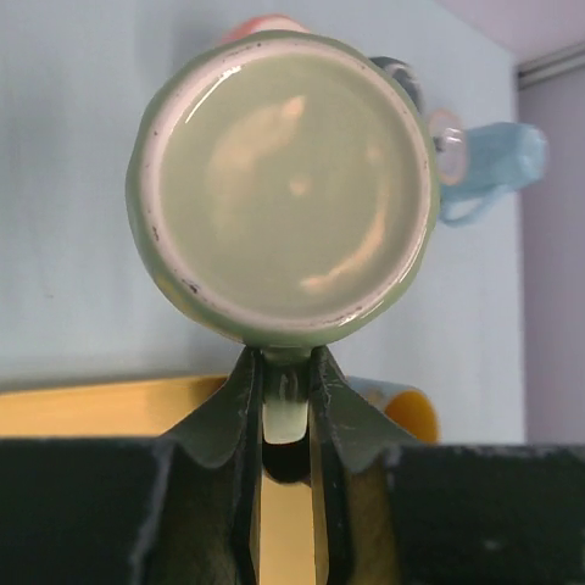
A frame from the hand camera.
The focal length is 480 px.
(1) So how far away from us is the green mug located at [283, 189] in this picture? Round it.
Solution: about 11 centimetres
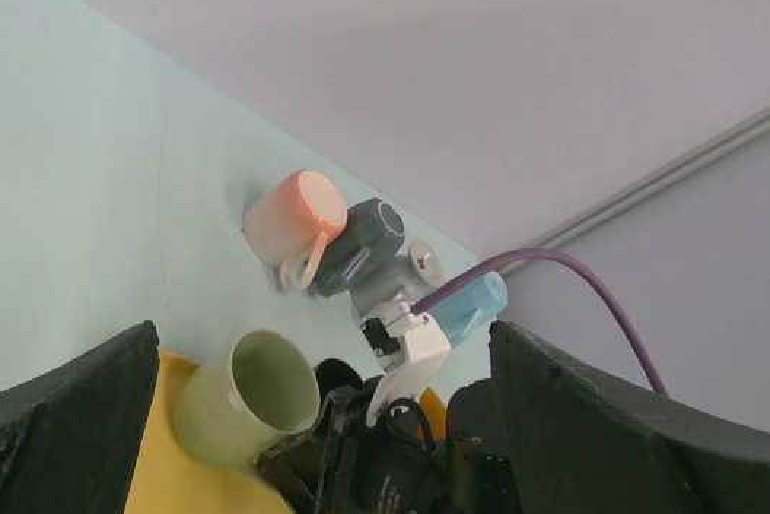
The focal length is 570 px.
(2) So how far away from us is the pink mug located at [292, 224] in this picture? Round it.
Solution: about 60 centimetres
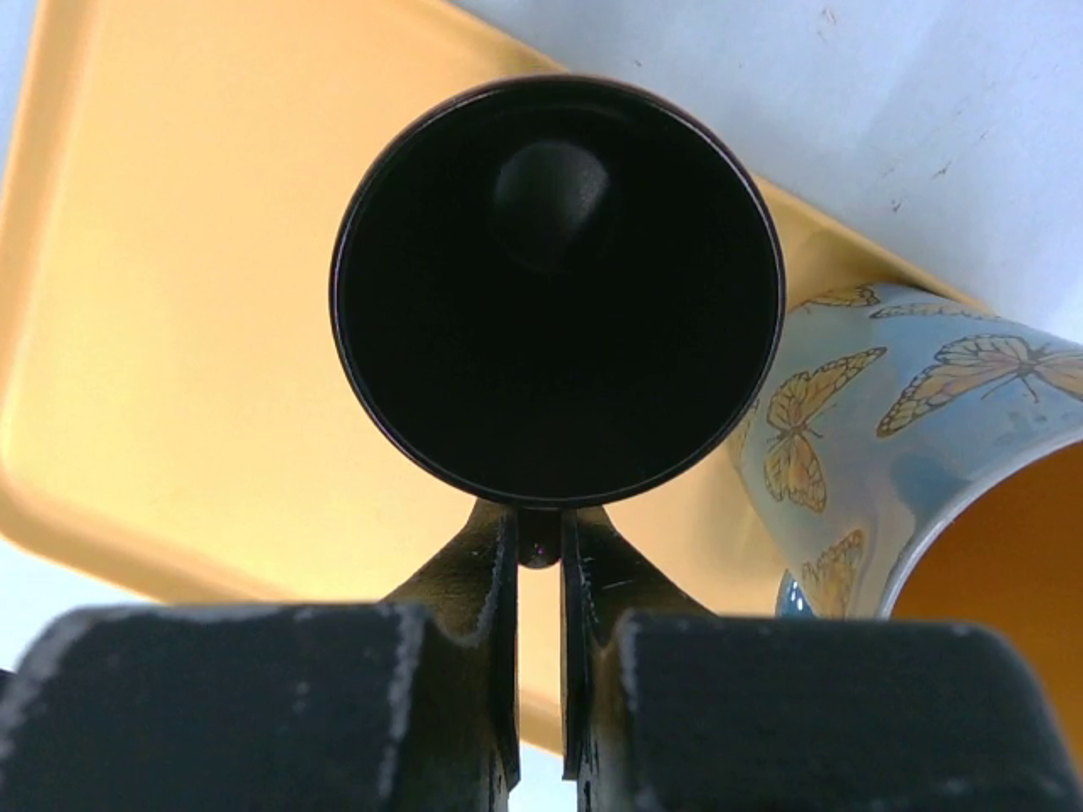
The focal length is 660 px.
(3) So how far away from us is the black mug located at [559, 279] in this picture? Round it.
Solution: about 18 centimetres
